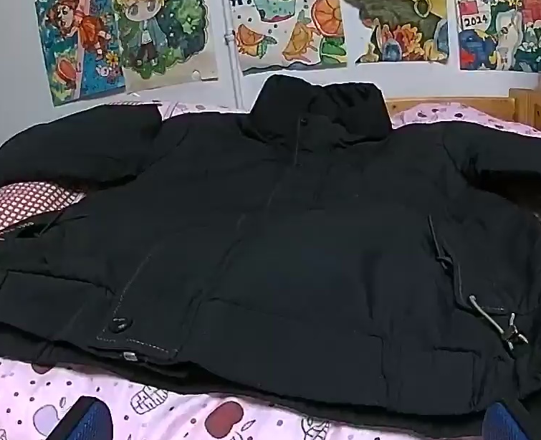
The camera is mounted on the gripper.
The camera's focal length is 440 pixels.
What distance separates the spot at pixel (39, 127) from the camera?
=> 64 centimetres
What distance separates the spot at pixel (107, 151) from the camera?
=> 58 centimetres
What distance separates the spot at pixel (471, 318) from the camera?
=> 18 centimetres
